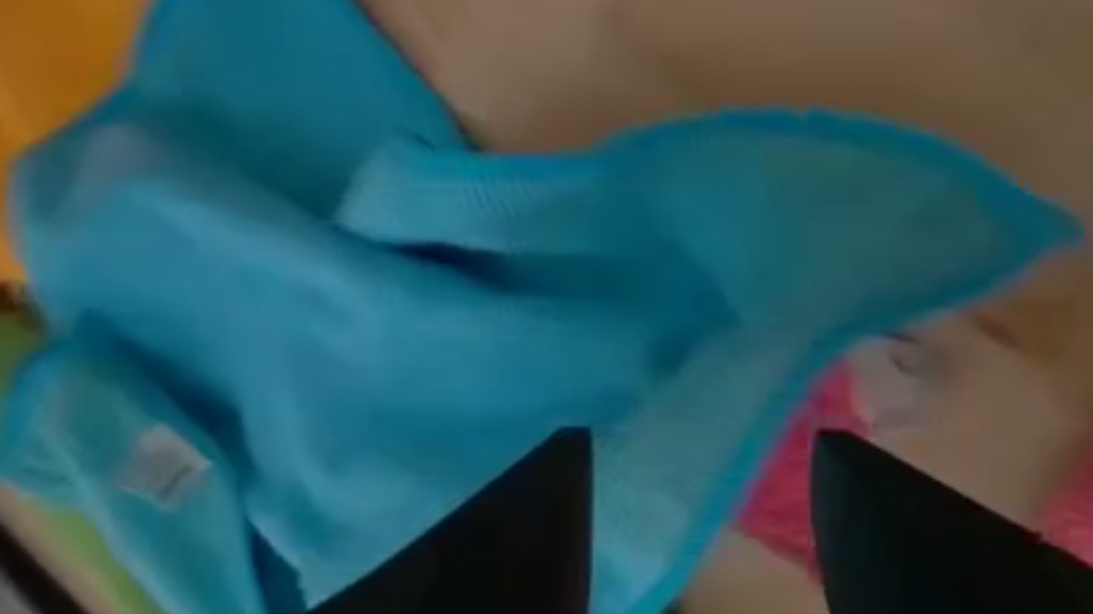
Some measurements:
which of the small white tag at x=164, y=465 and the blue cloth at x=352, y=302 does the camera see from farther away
The small white tag sits farther back.

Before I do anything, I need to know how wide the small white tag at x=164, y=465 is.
2.2 centimeters

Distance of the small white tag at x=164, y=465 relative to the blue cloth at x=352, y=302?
Approximately 11.5 centimeters.

